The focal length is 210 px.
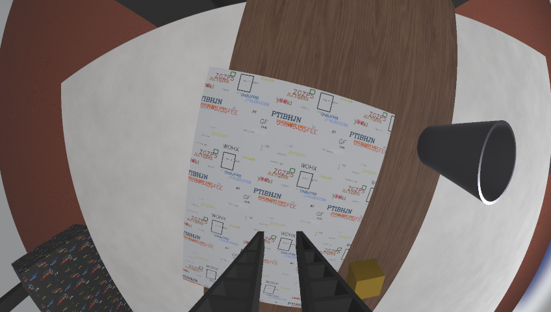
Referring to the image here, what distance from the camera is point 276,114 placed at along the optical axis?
0.679 ft

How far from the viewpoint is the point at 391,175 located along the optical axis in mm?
213

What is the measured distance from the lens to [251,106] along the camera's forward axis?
0.678 feet

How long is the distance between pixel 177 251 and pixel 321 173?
22.2 cm

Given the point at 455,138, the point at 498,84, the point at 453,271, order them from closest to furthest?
the point at 455,138, the point at 498,84, the point at 453,271

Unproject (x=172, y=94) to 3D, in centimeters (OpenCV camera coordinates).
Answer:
(-11.7, -7.0, 20.8)

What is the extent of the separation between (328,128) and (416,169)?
12.4 centimetres

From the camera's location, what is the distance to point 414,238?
227 millimetres

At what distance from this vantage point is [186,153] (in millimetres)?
219

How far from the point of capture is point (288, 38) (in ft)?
0.63

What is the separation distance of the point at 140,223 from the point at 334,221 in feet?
0.86

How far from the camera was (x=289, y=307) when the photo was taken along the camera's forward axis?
25.5 cm

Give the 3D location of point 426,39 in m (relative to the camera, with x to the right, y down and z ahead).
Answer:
(0.189, -0.145, 0.181)

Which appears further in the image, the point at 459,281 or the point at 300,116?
the point at 459,281

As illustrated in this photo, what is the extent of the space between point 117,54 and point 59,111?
1.46 metres

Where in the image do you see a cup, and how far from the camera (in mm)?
(465, 155), 119 mm

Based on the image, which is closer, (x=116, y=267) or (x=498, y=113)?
(x=498, y=113)

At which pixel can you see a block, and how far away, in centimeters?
(365, 278), 20.0 centimeters

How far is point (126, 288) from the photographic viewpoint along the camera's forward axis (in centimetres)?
27.5
